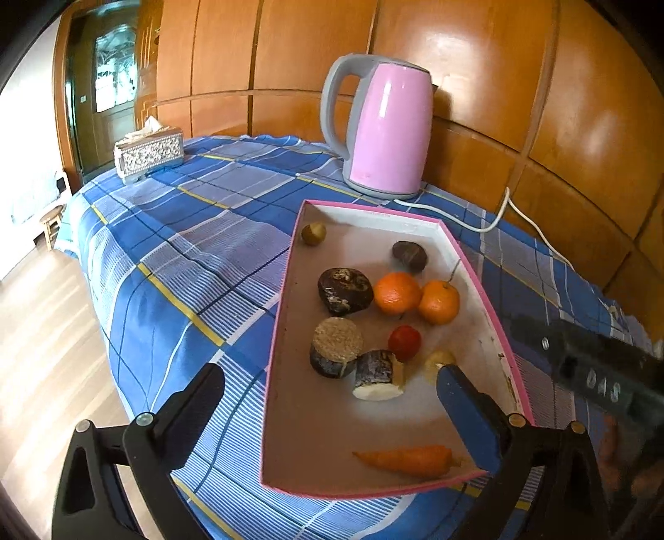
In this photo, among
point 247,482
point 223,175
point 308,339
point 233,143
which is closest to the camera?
point 247,482

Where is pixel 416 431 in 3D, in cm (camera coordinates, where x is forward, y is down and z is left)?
(15.0, 9.8, -6.0)

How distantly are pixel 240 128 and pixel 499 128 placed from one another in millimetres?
765

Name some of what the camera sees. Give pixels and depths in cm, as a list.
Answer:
- small yellowish fruit [313,233]: 26.9 cm
- pink kettle [384,133]: 33.6 cm
- dark lumpy fruit [345,289]: 20.7 cm
- silver tissue box [148,153]: 40.6 cm
- small dark round fruit [410,256]: 25.6 cm
- carrot [409,460]: 12.2 cm

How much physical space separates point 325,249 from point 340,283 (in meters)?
0.083

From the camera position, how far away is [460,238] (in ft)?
1.150

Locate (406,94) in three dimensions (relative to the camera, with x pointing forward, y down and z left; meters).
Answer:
(0.289, -0.294, -0.115)

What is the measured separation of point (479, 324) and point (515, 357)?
61 millimetres

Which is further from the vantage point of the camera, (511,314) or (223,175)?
(223,175)

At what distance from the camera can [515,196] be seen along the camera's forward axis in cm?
42.7

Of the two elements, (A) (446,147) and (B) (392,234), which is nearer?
(B) (392,234)

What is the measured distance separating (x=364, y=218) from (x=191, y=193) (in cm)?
30.2

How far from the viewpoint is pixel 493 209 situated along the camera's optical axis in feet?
1.553

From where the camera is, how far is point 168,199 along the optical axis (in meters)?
0.358

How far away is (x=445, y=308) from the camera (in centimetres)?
20.3

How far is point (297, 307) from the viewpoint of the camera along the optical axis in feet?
0.716

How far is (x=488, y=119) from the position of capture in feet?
1.199

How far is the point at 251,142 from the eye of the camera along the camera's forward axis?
2.061ft
